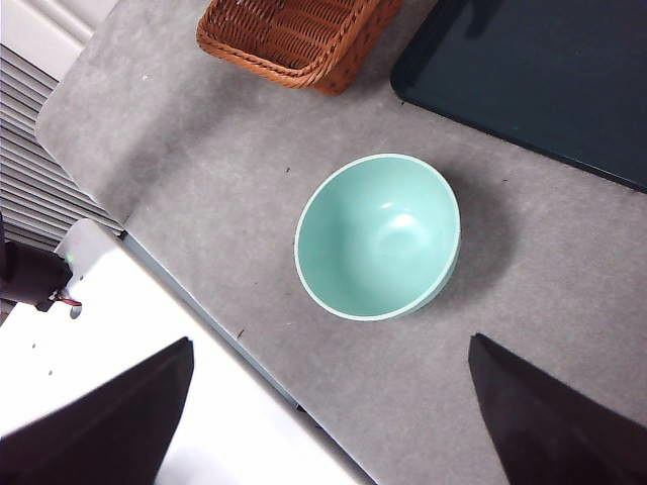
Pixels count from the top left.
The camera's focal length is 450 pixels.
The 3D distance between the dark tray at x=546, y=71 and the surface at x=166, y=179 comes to 39.0 centimeters.
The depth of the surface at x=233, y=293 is 41.6 centimeters.
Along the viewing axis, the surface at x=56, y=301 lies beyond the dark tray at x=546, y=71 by 18.1 centimeters.
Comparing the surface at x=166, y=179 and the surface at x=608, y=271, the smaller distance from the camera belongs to the surface at x=608, y=271.
